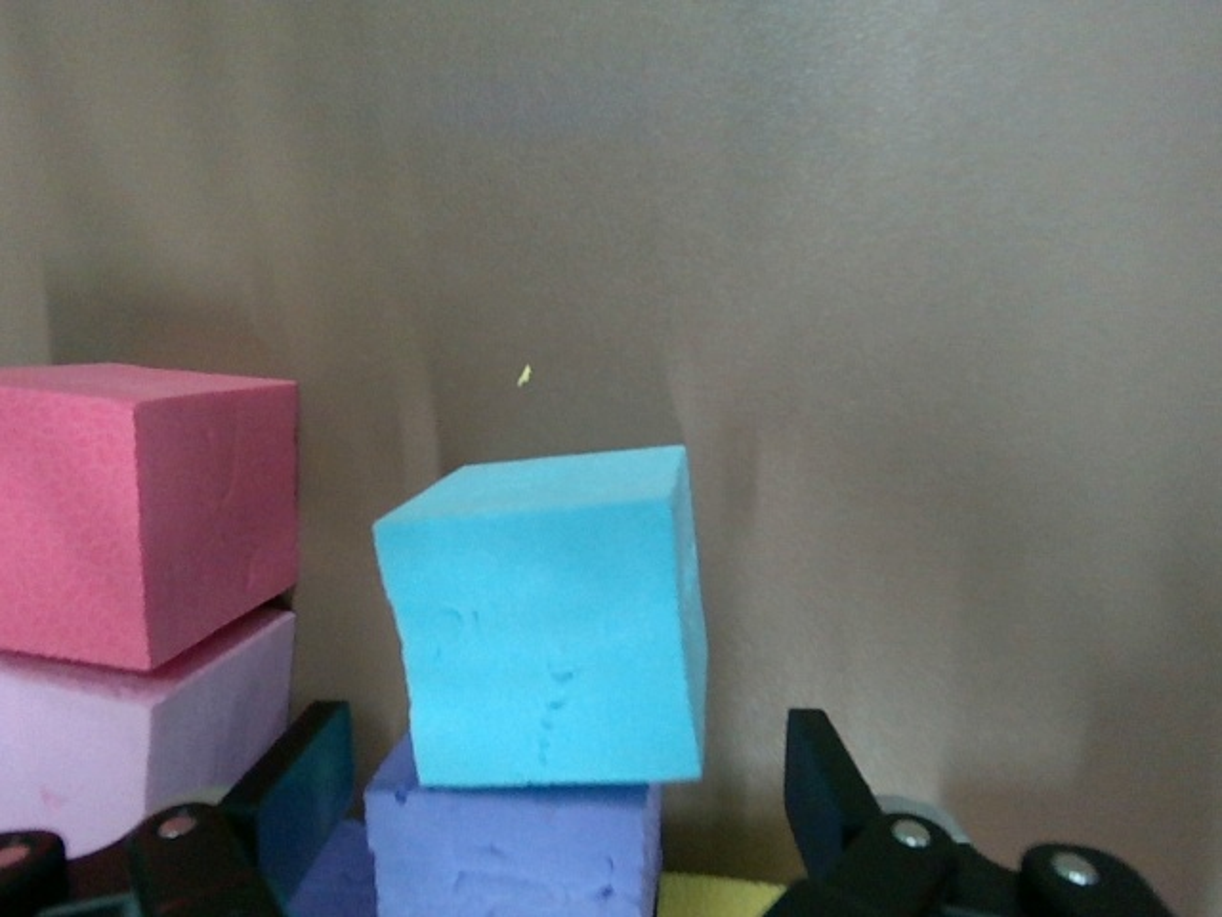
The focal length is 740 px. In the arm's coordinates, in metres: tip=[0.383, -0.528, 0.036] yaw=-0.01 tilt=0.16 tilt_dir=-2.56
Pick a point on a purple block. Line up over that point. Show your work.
Purple block: at (512, 851)
Spot straight below the gripper: (570, 746)
Gap right in the picture ≈ -0.010 m
Gap up in the picture ≈ -0.017 m
Picture right, in the arm's axes = (cos(yaw), sin(yaw)) = (cos(-0.01), sin(-0.01)) = (1.000, -0.010)
Picture up, in the arm's axes = (-sin(yaw), cos(yaw)) = (0.010, 1.000)
Move = gap right × picture right + gap up × picture up = -0.010 × (1.000, -0.010) + (-0.017) × (0.010, 1.000) = (-0.010, -0.017) m
Goal = tip + move = (0.383, -0.528) + (-0.010, -0.017) = (0.373, -0.545) m
Distance to move = √((-0.010)² + (-0.017)²) = 0.01972 m
Already lined up (within 0.02 m)? 0.01972 < 0.02, so yes
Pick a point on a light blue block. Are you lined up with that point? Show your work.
Light blue block: at (545, 621)
Spot straight below the gripper: (570, 746)
Gap right in the picture ≈ 0.000 m
Gap up in the picture ≈ 0.035 m
Picture right, in the arm's axes = (cos(yaw), sin(yaw)) = (cos(-0.01), sin(-0.01)) = (1.000, -0.010)
Picture up, in the arm's axes = (-sin(yaw), cos(yaw)) = (0.010, 1.000)
Move = gap right × picture right + gap up × picture up = 0.000 × (1.000, -0.010) + 0.035 × (0.010, 1.000) = (0.000, 0.035) m
Goal = tip + move = (0.383, -0.528) + (0.000, 0.035) = (0.383, -0.493) m
Distance to move = √(0.000² + 0.035²) = 0.035 m
Lined up (within 0.02 m)? 0.035 ≥ 0.02, so no
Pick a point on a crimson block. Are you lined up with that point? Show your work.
Crimson block: at (138, 507)
Spot straight below the gripper: (570, 746)
Gap right in the picture ≈ -0.087 m
Gap up in the picture ≈ 0.057 m
Picture right, in the arm's axes = (cos(yaw), sin(yaw)) = (cos(-0.01), sin(-0.01)) = (1.000, -0.010)
Picture up, in the arm's axes = (-sin(yaw), cos(yaw)) = (0.010, 1.000)
Move = gap right × picture right + gap up × picture up = -0.087 × (1.000, -0.010) + 0.057 × (0.010, 1.000) = (-0.086, 0.058) m
Goal = tip + move = (0.383, -0.528) + (-0.086, 0.058) = (0.297, -0.470) m
Distance to move = √((-0.086)² + 0.058²) = 0.104 m
Lined up (within 0.02 m)? 0.104 ≥ 0.02, so no
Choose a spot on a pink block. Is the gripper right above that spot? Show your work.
Pink block: at (134, 736)
Spot straight below the gripper: (570, 746)
Gap right in the picture ≈ -0.096 m
Gap up in the picture ≈ 0.004 m
Picture right, in the arm's axes = (cos(yaw), sin(yaw)) = (cos(-0.01), sin(-0.01)) = (1.000, -0.010)
Picture up, in the arm's axes = (-sin(yaw), cos(yaw)) = (0.010, 1.000)
Move = gap right × picture right + gap up × picture up = -0.096 × (1.000, -0.010) + 0.004 × (0.010, 1.000) = (-0.096, 0.005) m
Goal = tip + move = (0.383, -0.528) + (-0.096, 0.005) = (0.287, -0.523) m
Distance to move = √((-0.096)² + 0.005²) = 0.096 m
Lined up (within 0.02 m)? 0.096 ≥ 0.02, so no
